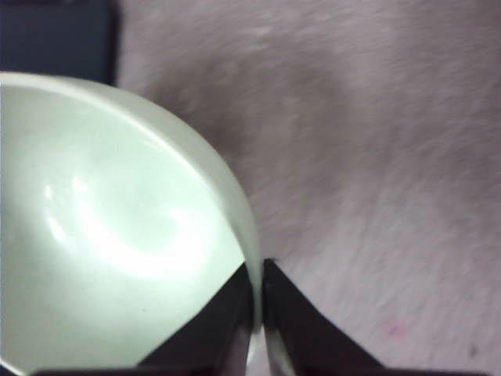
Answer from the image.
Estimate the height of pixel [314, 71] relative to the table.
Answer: roughly 0.0 centimetres
